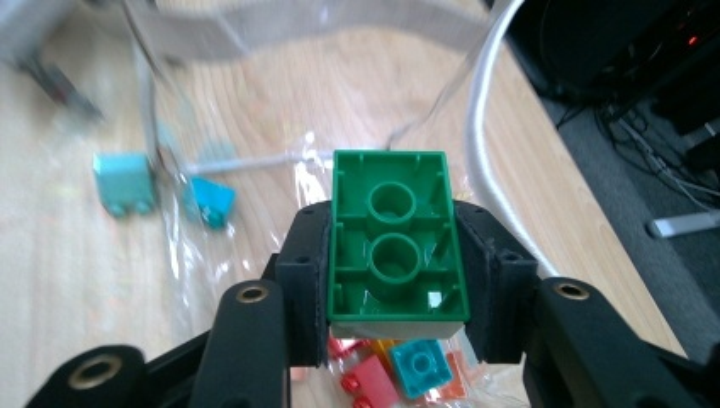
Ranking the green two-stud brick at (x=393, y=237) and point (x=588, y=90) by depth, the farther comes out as point (x=588, y=90).
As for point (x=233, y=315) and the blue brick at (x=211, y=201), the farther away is the blue brick at (x=211, y=201).
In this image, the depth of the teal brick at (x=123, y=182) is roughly 25 centimetres.
